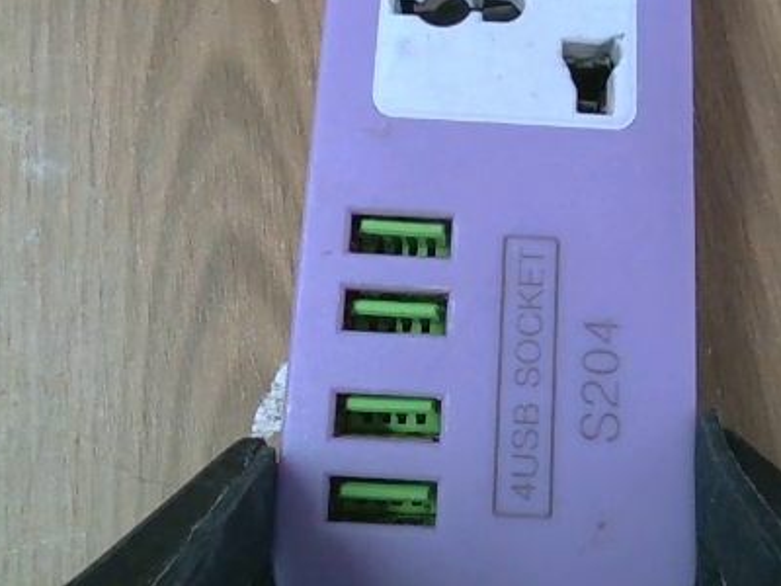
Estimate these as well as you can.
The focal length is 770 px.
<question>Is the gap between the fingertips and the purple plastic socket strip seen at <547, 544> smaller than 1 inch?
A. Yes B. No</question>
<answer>A.</answer>
